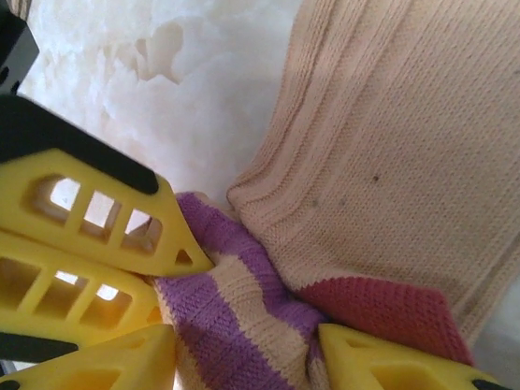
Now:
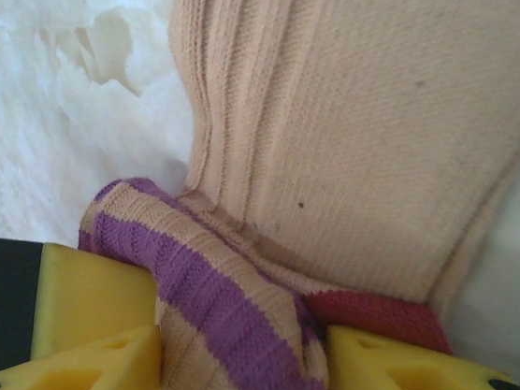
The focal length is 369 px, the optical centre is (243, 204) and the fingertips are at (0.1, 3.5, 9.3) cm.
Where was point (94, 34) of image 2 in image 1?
[152, 41]
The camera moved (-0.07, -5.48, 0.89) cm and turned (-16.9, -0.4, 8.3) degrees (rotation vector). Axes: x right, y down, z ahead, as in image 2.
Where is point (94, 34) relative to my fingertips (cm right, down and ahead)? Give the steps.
In image 1: (152, 41)
Lens distortion: small
With the camera's turn undone = (152, 41) rotated by (16.9, 0.4, -8.3) degrees = (101, -93)
Shift in y = -93 - 34 = -127 px
Pixels from centre = -93 - 204 = -297 px
Depth = (focal length * move down - pixels from centre * move ahead) / shift = (369 * (-5.48) - (-297) * 0.89) / (-127) = (-2022.12 - (-264.33)) / (-127) = -1757.79 / (-127) = 13.8 cm
Right of the camera = (x - centre x) * depth / focal length = (94 - 243) * 13.8 / 369 = -5.6 cm
Down from the camera = (y - centre y) * depth / focal length = (34 - 204) * 13.8 / 369 = -6.4 cm
Offset = (right, down, depth) - fingertips = (-5.6, -6.4, 13.8) - (0.1, 3.5, 9.3) = (-5.7, -9.9, 4.5) cm
Between the fingers? no
